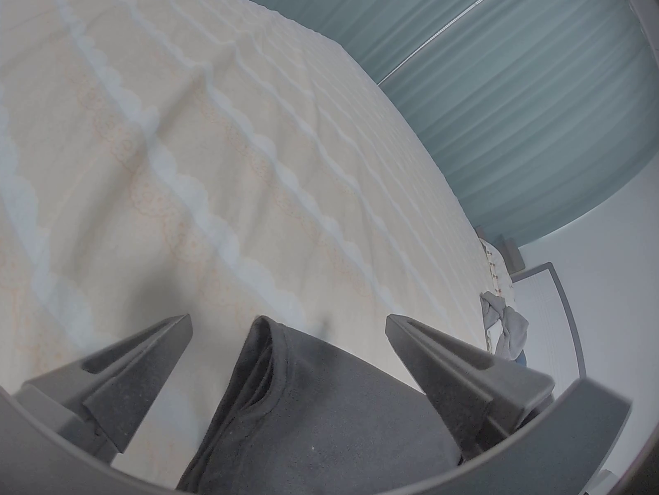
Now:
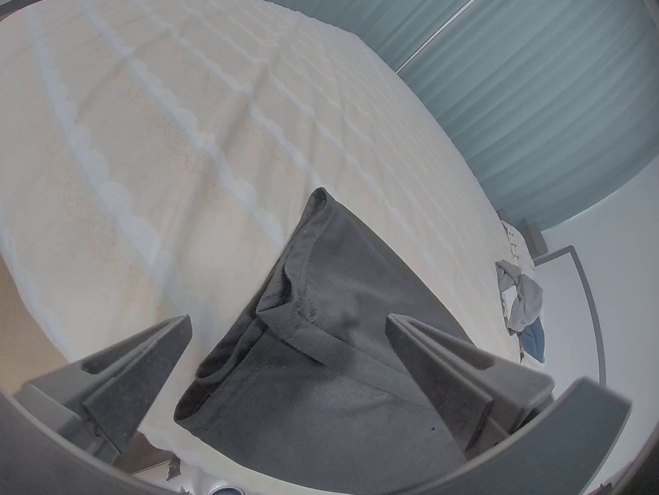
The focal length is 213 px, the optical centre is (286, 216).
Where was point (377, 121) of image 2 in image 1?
[363, 150]
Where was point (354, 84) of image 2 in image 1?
[335, 99]
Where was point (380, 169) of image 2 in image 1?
[368, 227]
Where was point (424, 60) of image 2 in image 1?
[406, 73]
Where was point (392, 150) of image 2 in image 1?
[382, 190]
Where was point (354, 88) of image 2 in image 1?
[334, 104]
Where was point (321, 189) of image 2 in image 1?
[270, 316]
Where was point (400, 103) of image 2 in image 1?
[385, 121]
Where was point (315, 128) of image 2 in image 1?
[273, 176]
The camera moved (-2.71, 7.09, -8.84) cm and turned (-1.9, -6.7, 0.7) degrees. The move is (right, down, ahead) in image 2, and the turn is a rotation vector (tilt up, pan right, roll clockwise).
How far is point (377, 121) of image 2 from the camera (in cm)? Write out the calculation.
Match in image 1: (363, 150)
Lens distortion: too large to triangulate
Estimated depth ≈ 36.6 cm
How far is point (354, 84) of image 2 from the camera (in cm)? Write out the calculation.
Match in image 1: (335, 99)
Lens distortion: too large to triangulate
Estimated depth ≈ 40.7 cm
